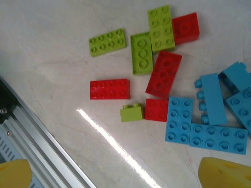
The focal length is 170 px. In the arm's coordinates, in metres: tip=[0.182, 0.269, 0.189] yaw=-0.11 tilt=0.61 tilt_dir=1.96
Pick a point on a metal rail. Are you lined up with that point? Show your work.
Metal rail: pixel (32, 129)
Going straight down, the gripper lands at: (150, 132)
Offset right in the picture ≈ -0.239 m
Offset up in the picture ≈ 0.002 m
Picture right, in the arm's axes = (cos(yaw), sin(yaw)) = (cos(-0.11), sin(-0.11)) = (0.994, -0.110)
Picture up, in the arm's axes = (-sin(yaw), cos(yaw)) = (0.110, 0.994)
Move = offset right * picture right + offset up * picture up = -0.239 * (0.994, -0.110) + 0.002 * (0.110, 0.994) = (-0.237, 0.028) m
Target = tip + move = (0.182, 0.269) + (-0.237, 0.028) = (-0.055, 0.297) m
Length of the move = sqrt((-0.237)^2 + 0.028^2) = 0.239 m
Lined up (within 0.02 m)? 0.239 >= 0.02, so no
